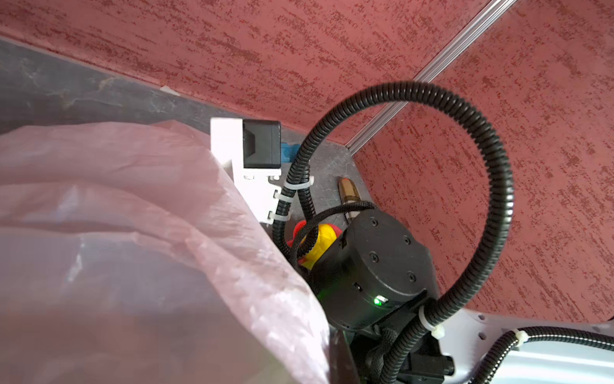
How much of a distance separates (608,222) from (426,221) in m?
0.402

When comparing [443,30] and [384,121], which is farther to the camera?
[384,121]

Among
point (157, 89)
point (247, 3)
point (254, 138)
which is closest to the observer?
point (254, 138)

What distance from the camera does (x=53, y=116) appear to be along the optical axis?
38.7 cm

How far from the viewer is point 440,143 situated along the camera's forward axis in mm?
782

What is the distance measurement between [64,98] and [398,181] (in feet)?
2.674

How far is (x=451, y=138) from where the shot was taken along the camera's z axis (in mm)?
759

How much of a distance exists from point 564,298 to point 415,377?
2.124 feet

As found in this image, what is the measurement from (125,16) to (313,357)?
0.558 metres

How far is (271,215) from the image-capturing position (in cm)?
20.9

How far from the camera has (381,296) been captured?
0.504 ft

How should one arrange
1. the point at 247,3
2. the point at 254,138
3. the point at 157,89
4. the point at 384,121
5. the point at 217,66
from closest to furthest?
the point at 254,138 < the point at 247,3 < the point at 157,89 < the point at 217,66 < the point at 384,121

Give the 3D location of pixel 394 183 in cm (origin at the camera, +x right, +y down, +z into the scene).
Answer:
(30.7, -2.5, 88.4)

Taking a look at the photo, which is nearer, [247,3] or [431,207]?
[247,3]

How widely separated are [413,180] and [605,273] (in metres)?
0.485

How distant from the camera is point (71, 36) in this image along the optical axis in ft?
1.461

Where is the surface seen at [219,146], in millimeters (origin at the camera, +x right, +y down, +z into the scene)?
(-59, -29, 186)

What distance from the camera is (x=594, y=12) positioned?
55.2 cm

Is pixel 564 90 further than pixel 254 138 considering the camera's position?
Yes

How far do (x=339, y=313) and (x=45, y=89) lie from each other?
491 mm

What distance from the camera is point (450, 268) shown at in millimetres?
740

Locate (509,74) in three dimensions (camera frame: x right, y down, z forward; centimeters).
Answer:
(54.5, -29.5, 66.2)

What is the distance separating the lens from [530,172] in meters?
0.620
